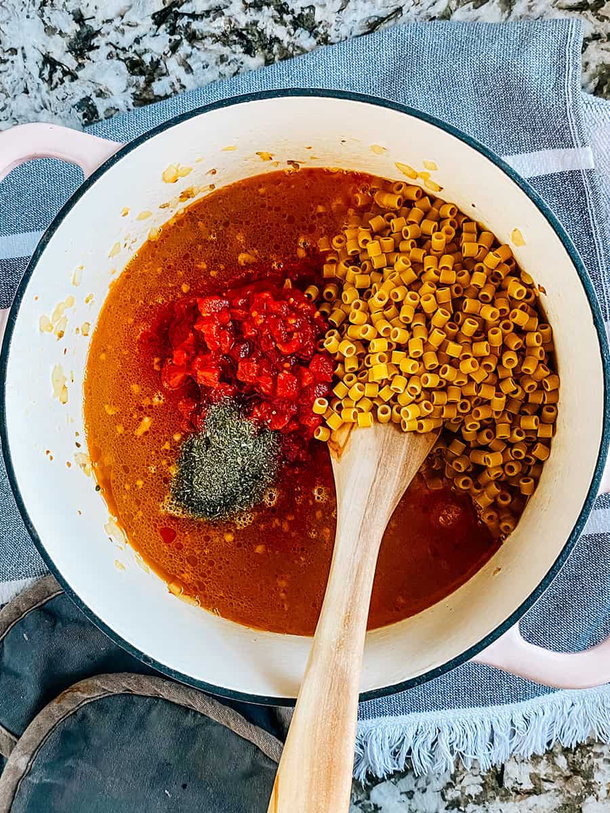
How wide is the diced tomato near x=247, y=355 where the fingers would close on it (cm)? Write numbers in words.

Nine centimetres.

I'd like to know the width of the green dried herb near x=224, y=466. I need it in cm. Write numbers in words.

Five centimetres.

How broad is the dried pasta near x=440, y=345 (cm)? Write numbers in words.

Eleven centimetres.

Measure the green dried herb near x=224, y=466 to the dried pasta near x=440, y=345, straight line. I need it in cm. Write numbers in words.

Twelve centimetres.

